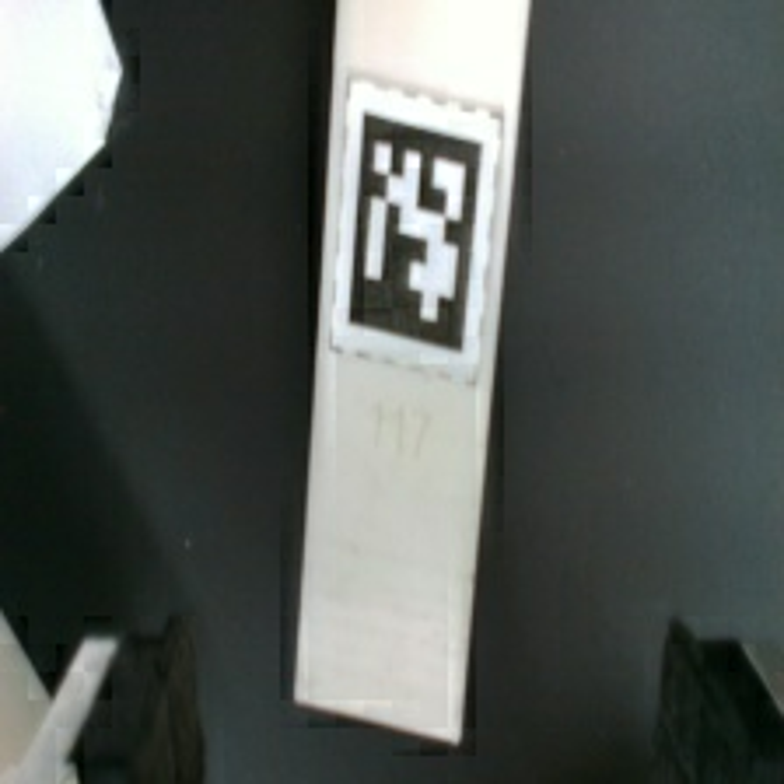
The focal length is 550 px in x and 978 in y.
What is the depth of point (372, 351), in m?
0.094
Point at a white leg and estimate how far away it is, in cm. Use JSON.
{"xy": [414, 386], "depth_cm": 9.5}
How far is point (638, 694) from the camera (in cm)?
13.1
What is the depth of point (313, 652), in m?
0.099
